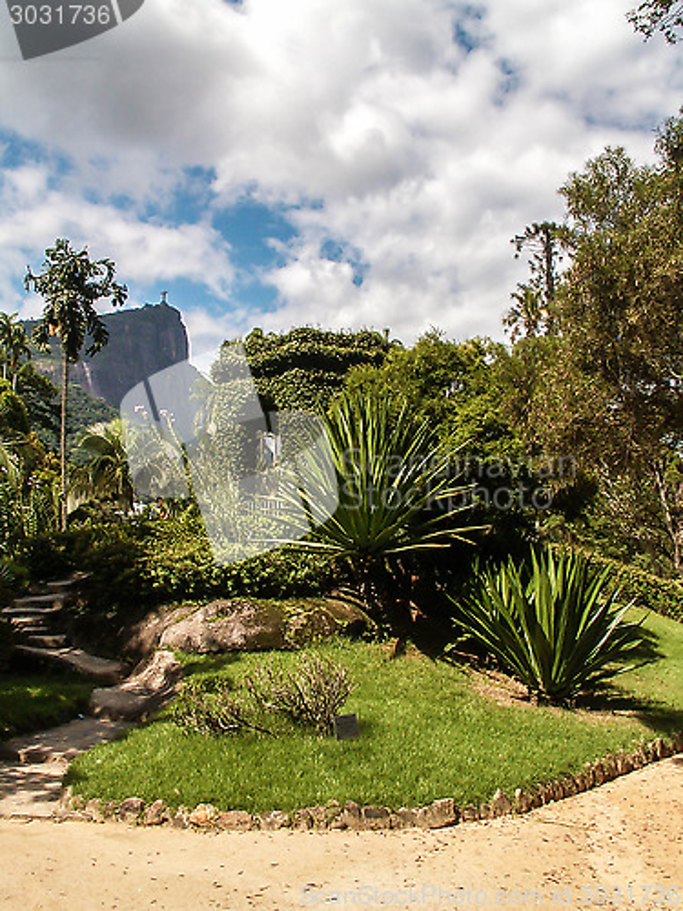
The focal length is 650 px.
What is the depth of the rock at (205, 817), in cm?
444.1
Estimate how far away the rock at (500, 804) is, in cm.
479.7
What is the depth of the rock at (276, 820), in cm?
442.2
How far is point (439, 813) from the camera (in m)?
4.570
